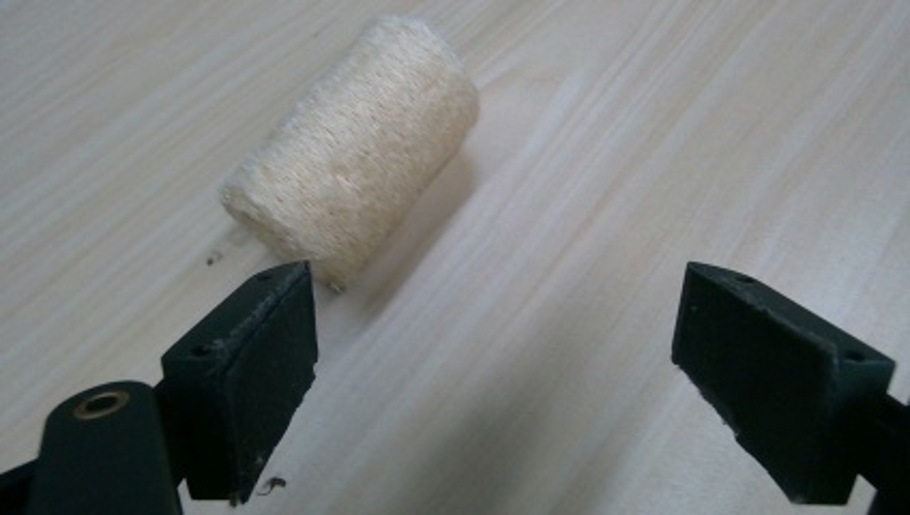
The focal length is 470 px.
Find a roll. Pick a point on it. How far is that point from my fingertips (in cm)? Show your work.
Where the fingertips would meet: pixel (494, 288), depth ≈ 11.4 cm
Roll: pixel (355, 162), depth ≈ 13.5 cm
Forward = object depth − fingertip depth = 13.5 − 11.4 = 2.1 cm
Right of the fingertips ≈ -3.9 cm
Down from the fingertips ≈ -3.5 cm
Straight-line distance = √(forward² + right² + down²) = √(2.1² + (-3.9)² + (-3.5)²) = 5.6 cm
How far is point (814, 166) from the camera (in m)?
0.174
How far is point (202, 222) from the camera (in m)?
0.180
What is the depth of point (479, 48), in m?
0.208
